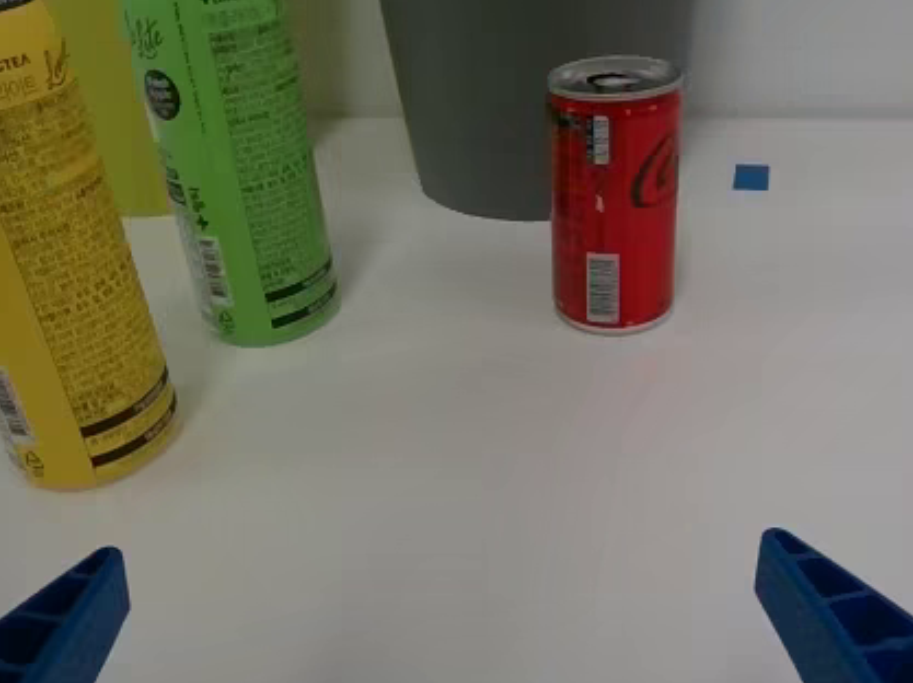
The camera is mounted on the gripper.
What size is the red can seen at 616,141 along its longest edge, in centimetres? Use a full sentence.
Lengthwise, the red can seen at 616,141 comes in at around 11.3 centimetres.
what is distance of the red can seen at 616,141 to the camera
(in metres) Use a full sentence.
The distance between the lens and the red can seen at 616,141 is 0.320 metres.
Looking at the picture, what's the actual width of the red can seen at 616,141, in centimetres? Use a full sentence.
The estimated width of the red can seen at 616,141 is 4.8 centimetres.
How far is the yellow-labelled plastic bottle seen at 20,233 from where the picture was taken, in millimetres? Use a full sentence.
Looking through the camera, the yellow-labelled plastic bottle seen at 20,233 is about 261 millimetres away.
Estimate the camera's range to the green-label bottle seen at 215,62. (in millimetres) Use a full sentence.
Seen from the camera, the green-label bottle seen at 215,62 lies at a depth of 319 millimetres.
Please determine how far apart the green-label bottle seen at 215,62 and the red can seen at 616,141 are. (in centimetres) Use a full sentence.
The green-label bottle seen at 215,62 and the red can seen at 616,141 sit about 15.2 centimetres from each other.
